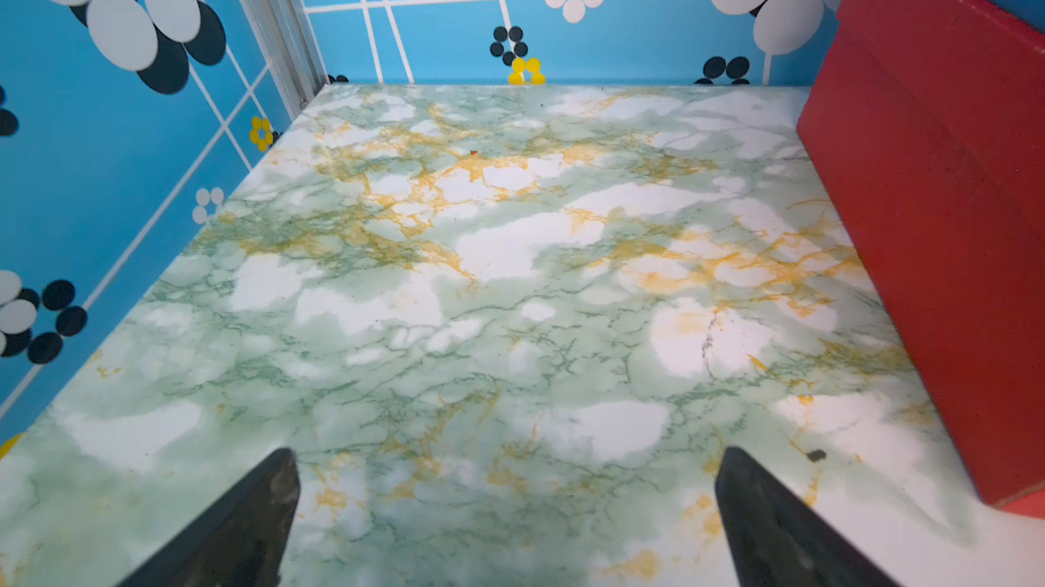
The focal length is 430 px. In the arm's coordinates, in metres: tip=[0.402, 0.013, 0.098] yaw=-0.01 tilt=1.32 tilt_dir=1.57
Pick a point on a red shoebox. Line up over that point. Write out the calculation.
Red shoebox: pixel (943, 128)
Spot straight below the gripper: (512, 576)
Gap right in the image ≈ 0.195 m
Gap up in the image ≈ 0.129 m
Image right, in the arm's axes = (cos(yaw), sin(yaw)) = (cos(-0.01), sin(-0.01)) = (1.000, -0.010)
Image up, in the arm's axes = (-sin(yaw), cos(yaw)) = (0.010, 1.000)
Move = gap right · image right + gap up · image up = 0.195 · (1.000, -0.010) + 0.129 · (0.010, 1.000) = (0.196, 0.127) m
Goal = tip + move = (0.402, 0.013) + (0.196, 0.127) = (0.598, 0.140) m
Length of the move = √(0.196² + 0.127²) = 0.234 m
Lined up to begin with (within 0.02 m)? 0.234 ≥ 0.02, so no
